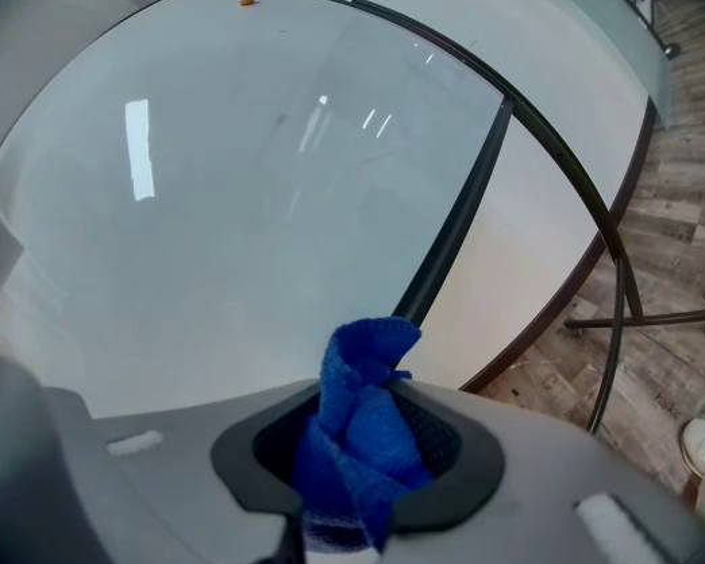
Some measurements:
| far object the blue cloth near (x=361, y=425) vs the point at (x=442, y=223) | The point at (x=442, y=223). |
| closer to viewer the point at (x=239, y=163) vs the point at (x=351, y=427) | The point at (x=351, y=427). |
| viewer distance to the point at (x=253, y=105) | 127 millimeters. |
